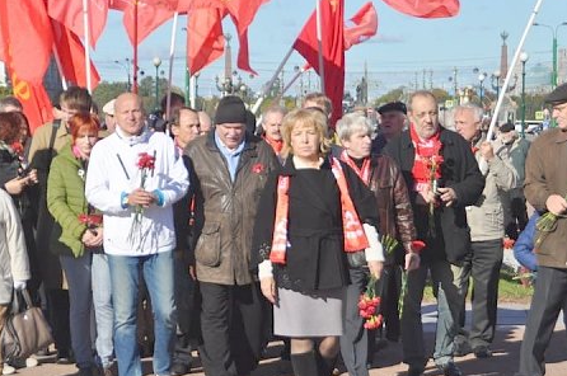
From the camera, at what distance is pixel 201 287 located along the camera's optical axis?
9174 mm

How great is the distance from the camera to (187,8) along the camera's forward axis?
12.5 meters

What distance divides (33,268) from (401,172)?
9.27 feet

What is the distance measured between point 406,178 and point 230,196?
4.37 feet

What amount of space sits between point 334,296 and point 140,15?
283 inches

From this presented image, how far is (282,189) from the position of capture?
25.6 ft

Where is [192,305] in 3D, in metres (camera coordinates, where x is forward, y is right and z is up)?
(10.06, -0.67, -0.86)

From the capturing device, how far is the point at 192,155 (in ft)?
30.3

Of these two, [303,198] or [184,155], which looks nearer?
[303,198]

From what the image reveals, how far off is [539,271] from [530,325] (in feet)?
1.17

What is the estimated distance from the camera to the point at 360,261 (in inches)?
312

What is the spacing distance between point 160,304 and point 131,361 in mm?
411

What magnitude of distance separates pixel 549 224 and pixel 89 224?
118 inches

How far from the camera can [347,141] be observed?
358 inches

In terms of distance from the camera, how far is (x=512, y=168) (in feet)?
35.6

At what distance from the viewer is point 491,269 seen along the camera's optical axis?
35.0 ft

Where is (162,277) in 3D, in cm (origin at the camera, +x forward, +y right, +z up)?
(876, -78, -57)

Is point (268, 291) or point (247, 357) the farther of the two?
point (247, 357)

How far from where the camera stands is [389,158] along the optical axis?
920cm

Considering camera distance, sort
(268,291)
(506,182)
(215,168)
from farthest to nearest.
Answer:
(506,182) → (215,168) → (268,291)

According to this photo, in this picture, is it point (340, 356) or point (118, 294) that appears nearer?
point (118, 294)

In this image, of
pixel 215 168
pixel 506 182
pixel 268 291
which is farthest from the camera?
pixel 506 182

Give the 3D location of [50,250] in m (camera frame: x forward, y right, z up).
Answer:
(9.51, -1.62, -0.44)
